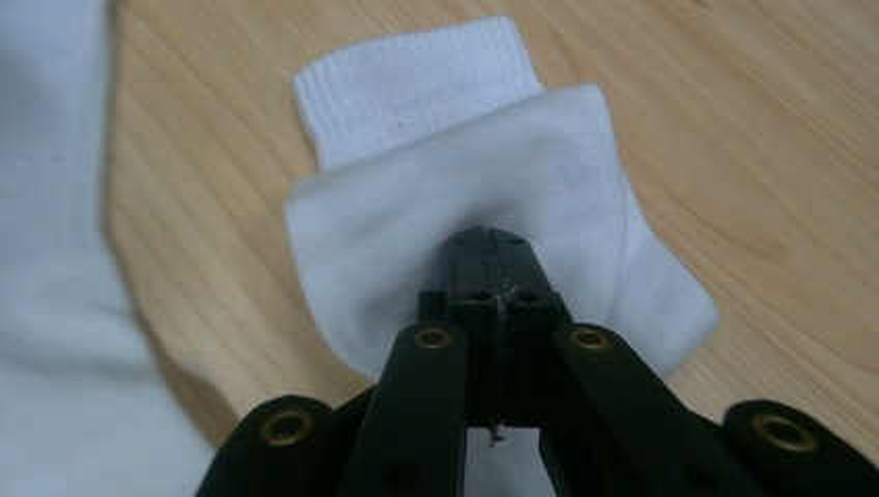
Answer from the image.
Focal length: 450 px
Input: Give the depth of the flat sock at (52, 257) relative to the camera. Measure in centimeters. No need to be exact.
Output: roughly 11 cm
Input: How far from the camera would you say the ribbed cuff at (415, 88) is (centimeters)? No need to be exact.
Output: roughly 12 cm
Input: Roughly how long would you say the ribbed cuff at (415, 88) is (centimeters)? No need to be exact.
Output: roughly 7 cm
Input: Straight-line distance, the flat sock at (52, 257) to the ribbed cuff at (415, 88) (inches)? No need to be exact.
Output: roughly 4 in
